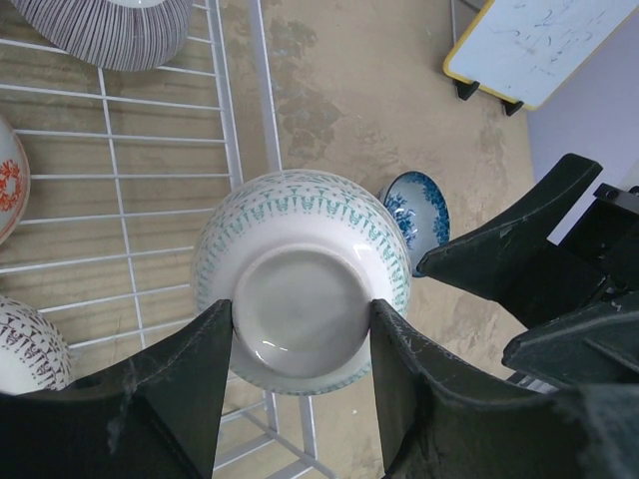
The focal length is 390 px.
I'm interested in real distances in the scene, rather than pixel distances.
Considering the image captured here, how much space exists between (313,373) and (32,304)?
0.22 metres

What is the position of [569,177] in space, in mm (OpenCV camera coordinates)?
(141, -38, 221)

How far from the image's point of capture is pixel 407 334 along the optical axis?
0.10 meters

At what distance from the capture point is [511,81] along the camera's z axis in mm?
606

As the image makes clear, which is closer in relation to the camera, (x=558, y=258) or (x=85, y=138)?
(x=558, y=258)

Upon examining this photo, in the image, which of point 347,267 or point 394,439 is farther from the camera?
point 347,267

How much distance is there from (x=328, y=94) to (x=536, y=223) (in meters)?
0.28

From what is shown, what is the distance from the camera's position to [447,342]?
1.831 ft

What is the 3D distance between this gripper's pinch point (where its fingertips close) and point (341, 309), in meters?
0.01

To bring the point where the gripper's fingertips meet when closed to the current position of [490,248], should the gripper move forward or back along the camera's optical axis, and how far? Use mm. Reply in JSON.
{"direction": "forward", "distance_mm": 71}

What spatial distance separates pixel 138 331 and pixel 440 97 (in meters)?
0.50

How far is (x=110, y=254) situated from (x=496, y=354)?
23.46 inches

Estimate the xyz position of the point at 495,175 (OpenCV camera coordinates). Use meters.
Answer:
(0.290, -0.115, 0.655)

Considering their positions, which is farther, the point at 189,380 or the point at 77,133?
the point at 77,133

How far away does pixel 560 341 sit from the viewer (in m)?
0.15

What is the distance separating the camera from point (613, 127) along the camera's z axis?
668 mm

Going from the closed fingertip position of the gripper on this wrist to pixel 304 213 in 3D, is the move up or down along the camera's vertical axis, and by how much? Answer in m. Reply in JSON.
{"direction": "up", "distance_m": 0.037}

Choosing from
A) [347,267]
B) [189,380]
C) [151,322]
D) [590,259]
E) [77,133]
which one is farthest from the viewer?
[151,322]

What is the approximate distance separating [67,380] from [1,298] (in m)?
0.06

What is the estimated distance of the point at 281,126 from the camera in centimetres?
39.0

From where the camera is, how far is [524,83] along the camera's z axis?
0.62 m

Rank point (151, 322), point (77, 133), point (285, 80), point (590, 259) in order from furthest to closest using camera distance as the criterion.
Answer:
point (285, 80)
point (151, 322)
point (77, 133)
point (590, 259)

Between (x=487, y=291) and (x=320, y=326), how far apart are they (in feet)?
0.44

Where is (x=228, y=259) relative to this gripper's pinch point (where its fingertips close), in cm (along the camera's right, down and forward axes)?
(-3.0, -1.8, 0.6)

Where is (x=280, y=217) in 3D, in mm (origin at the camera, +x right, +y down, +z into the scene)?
(-18, -10, 156)

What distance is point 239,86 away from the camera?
14.26 inches

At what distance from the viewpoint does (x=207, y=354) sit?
107 millimetres
